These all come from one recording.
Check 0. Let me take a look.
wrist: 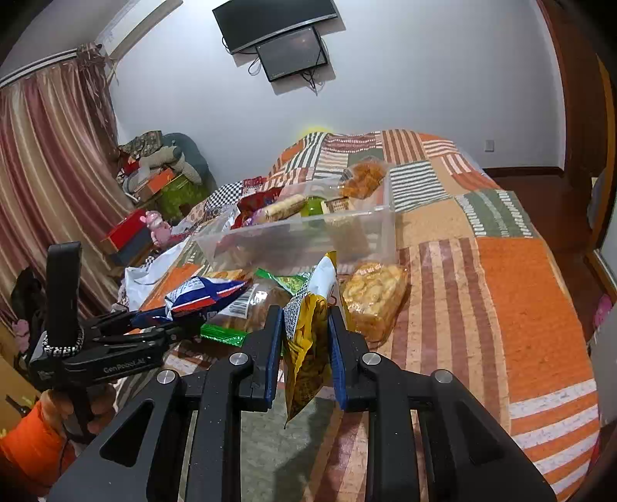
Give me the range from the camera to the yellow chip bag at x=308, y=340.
9.7 centimeters or so.
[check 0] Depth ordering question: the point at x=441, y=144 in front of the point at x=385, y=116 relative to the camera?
Yes
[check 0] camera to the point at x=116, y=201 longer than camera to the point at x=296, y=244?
Yes
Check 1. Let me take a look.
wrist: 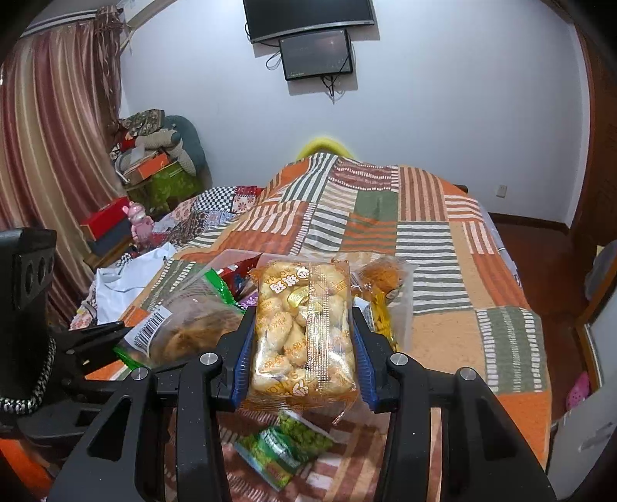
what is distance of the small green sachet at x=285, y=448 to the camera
Looks like 14.6 centimeters.
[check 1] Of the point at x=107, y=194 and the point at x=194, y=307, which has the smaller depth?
Pretty sure it's the point at x=194, y=307.
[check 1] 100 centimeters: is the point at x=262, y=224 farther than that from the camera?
No
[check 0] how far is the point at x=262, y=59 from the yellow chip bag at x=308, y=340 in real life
Best guess: 162.8 centimeters.
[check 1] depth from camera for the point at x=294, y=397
About 8.1 centimeters from the camera.
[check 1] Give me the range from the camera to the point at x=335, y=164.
The camera is 66.5 centimeters from the point at x=335, y=164.
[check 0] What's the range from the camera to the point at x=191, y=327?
Around 18.8 centimeters.
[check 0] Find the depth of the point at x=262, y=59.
Somewhere near 109.5 centimeters.
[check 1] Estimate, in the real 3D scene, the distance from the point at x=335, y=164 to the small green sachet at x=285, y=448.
About 68.0 centimeters apart.
